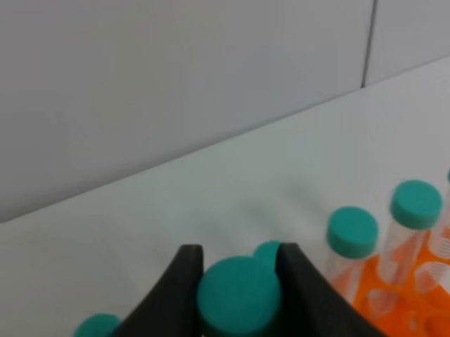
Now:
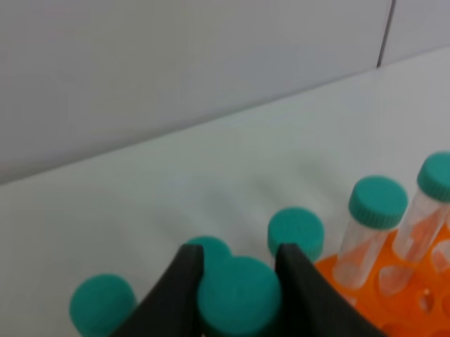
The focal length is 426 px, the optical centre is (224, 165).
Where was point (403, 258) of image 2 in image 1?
[387, 281]
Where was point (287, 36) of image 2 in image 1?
[271, 64]
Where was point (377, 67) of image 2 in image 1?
[361, 88]
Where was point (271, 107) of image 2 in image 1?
[260, 132]
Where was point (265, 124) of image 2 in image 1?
[255, 150]
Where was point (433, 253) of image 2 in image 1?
[417, 274]
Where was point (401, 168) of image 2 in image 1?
[387, 188]
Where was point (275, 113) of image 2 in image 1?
[265, 138]
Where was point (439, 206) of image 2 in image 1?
[413, 233]
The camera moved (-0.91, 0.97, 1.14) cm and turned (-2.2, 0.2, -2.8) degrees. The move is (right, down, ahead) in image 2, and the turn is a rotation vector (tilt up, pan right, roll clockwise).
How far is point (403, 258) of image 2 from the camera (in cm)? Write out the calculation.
In image 1: (387, 281)
Lens distortion: small
With the camera's turn undone = (387, 281) rotated by (2.2, -0.2, 2.8) degrees = (378, 271)
Parallax in x = 378 - 403 = -25 px
Pixels from centre = 378 - 224 = 154 px
Depth = (focal length * move right - pixels from centre * move ahead) / parallax = (426 * (-0.91) - 154 * 1.14) / (-25) = (-387.66 - 175.56) / (-25) = -563.22 / (-25) = 22.5 cm
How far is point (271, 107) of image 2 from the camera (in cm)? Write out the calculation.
In image 1: (260, 132)
Lens distortion: small
With the camera's turn undone = (260, 132) rotated by (2.2, -0.2, 2.8) degrees = (261, 117)
Parallax in x = 261 - 271 = -10 px
Pixels from centre = 261 - 224 = 37 px
Depth = (focal length * move right - pixels from centre * move ahead) / parallax = (426 * (-0.91) - 37 * 1.14) / (-10) = (-387.66 - 42.18) / (-10) = -429.84 / (-10) = 43.0 cm
